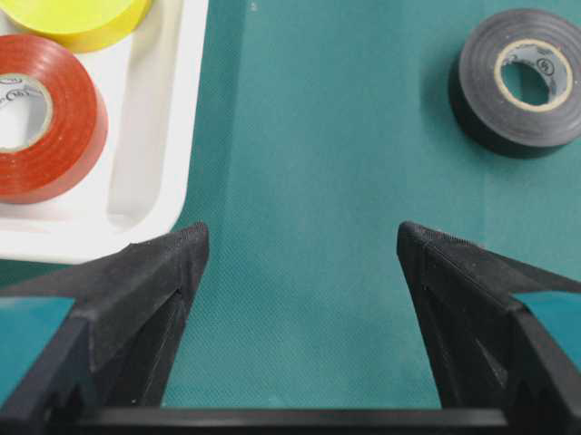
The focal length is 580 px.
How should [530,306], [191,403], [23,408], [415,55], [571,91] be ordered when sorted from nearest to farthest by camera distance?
[23,408]
[530,306]
[191,403]
[571,91]
[415,55]

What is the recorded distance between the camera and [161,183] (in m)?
0.23

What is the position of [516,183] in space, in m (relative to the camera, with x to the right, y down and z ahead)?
(0.112, -0.015, 0.275)

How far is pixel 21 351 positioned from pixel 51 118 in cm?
18.9

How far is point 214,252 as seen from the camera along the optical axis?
10.22 inches

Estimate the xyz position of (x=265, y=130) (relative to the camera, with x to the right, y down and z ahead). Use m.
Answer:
(-0.007, -0.040, 0.275)

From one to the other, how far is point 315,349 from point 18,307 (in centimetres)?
17.5

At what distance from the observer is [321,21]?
0.29m

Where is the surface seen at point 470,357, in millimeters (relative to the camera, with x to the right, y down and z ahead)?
(42, 32, 127)

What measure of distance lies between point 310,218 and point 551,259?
0.11 meters

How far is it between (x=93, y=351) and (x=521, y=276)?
80 millimetres

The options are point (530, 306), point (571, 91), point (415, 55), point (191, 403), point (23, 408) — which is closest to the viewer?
point (23, 408)

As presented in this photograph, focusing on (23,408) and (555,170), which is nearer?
(23,408)

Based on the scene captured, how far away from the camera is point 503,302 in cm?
10.0

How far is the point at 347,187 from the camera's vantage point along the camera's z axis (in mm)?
270

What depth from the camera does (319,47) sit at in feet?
0.94

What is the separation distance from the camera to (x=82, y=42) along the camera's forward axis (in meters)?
0.27

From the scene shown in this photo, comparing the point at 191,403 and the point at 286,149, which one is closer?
the point at 191,403

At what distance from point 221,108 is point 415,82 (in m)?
0.10

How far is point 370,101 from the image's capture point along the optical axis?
28.1 cm

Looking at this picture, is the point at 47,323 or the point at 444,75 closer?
the point at 47,323

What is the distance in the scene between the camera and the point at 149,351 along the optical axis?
13.1 centimetres

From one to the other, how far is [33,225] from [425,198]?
7.03 inches
